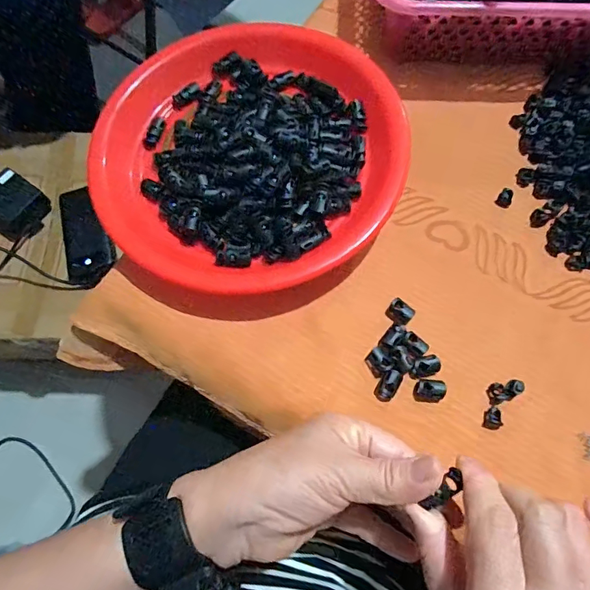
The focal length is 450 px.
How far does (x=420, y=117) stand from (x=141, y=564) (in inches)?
16.24

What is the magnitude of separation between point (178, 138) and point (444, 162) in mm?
237

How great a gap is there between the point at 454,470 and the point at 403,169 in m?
0.224

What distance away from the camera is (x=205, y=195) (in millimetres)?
353

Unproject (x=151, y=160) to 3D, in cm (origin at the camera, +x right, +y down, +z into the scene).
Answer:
(-12.7, -11.9, 39.9)

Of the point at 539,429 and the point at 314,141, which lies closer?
the point at 539,429

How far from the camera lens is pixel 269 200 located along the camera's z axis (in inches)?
13.98

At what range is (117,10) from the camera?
1.110 m

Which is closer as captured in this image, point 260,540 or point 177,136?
point 260,540

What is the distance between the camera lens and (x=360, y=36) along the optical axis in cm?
46.2

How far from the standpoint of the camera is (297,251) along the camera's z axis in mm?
353

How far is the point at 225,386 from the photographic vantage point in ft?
1.154

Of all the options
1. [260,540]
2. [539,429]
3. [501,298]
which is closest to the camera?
[260,540]

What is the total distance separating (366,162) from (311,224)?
7.5 centimetres

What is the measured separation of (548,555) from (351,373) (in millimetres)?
170

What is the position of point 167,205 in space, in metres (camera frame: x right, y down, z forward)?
(-0.105, -0.074, 0.374)

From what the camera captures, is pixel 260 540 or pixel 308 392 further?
pixel 308 392

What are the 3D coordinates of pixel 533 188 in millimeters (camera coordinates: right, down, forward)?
(208, -93, 395)

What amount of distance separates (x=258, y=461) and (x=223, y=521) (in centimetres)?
3.5

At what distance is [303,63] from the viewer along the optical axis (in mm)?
412

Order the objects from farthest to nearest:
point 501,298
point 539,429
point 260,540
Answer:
point 501,298, point 539,429, point 260,540

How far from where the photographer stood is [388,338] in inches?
13.67

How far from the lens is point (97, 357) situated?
398 millimetres
